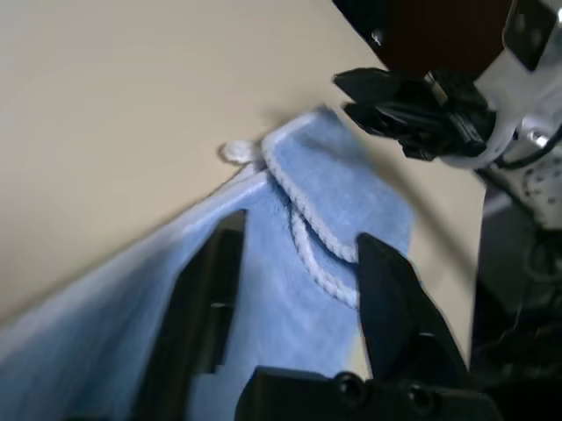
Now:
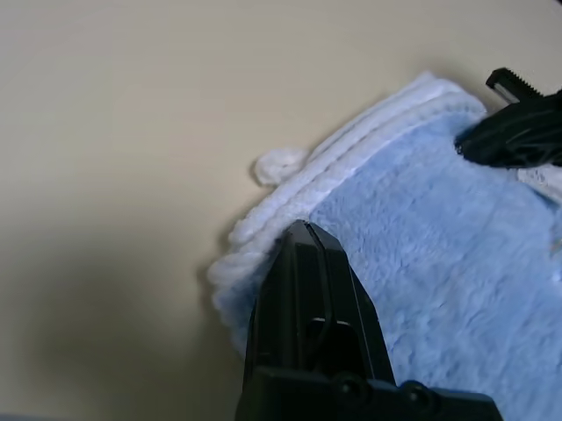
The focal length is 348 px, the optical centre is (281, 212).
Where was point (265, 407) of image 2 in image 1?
on the gripper
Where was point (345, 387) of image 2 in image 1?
on the gripper
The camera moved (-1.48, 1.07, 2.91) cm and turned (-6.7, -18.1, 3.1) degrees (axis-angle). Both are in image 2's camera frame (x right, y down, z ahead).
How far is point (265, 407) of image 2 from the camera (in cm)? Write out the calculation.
Match in image 1: it moves with the camera, so can't triangulate
Estimated depth: about 5.2 cm
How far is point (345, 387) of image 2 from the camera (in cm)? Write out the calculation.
Match in image 1: it moves with the camera, so can't triangulate
Estimated depth: about 5.7 cm
